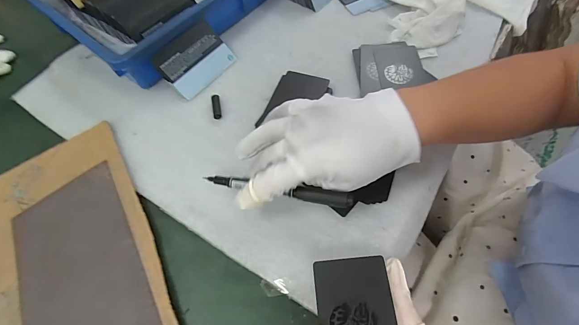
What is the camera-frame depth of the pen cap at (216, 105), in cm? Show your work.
Edges: (214, 94), (218, 119)
Actual size across the line of sight ≈ 2.9 cm
Size in pixels = √((218 - 214)² + (119 - 94)²) = 25 px
Focal length ≈ 320 px
Distance from the camera = focal length · actual size / size in pixels = 320 · 2.9 / 25 = 37.1 cm
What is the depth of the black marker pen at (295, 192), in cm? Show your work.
Edges: (204, 178), (355, 203)
Actual size across the line of sight ≈ 13.0 cm
Size in pixels = √((355 - 204)² + (203 - 178)²) = 153 px
Distance from the camera = focal length · actual size / size in pixels = 320 · 13.0 / 153 = 27.2 cm
